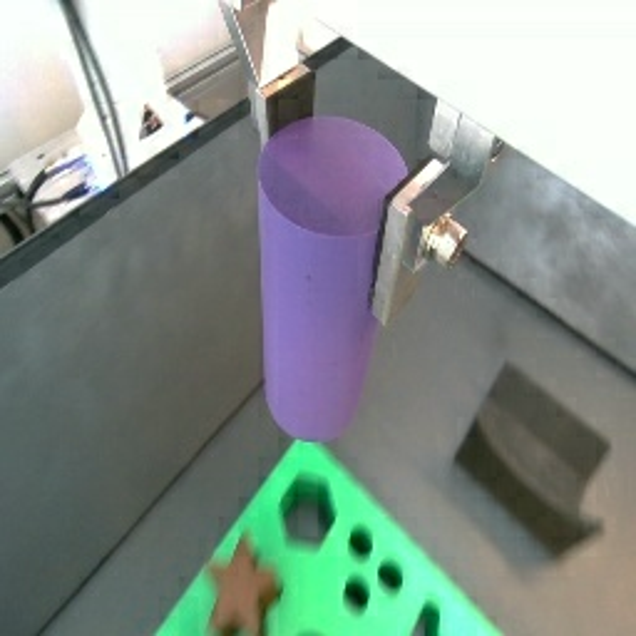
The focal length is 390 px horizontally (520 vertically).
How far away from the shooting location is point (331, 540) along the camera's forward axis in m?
0.345

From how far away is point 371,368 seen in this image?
48.9 cm

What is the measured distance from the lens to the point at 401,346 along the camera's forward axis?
50.5 cm

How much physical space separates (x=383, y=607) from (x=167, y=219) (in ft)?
1.131

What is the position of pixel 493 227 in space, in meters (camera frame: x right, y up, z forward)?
(0.261, 0.100, 0.554)

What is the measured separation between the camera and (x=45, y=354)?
1.152 feet

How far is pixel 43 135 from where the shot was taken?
74.5 cm

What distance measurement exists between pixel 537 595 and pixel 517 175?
39.8cm

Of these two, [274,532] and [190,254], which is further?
[190,254]

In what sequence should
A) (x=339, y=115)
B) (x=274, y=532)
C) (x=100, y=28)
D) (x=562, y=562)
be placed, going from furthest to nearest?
(x=339, y=115) → (x=100, y=28) → (x=562, y=562) → (x=274, y=532)

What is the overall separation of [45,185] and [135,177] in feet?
1.014

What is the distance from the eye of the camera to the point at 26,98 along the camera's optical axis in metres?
0.714

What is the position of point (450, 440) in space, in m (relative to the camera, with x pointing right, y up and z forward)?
(0.161, -0.103, 0.443)

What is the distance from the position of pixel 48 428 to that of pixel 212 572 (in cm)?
19.1

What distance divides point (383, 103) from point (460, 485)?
0.411 meters

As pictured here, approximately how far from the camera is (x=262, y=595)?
286mm

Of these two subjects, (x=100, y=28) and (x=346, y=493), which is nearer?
(x=346, y=493)

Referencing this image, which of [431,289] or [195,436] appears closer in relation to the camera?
[195,436]

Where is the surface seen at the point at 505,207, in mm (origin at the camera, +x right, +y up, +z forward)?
(276, 121, 548)

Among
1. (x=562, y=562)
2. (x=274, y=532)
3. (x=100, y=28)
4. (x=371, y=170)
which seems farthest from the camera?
(x=100, y=28)

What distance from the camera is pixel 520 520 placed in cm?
39.5

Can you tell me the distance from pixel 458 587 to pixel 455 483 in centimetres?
7.9

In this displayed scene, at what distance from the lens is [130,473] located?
391 millimetres
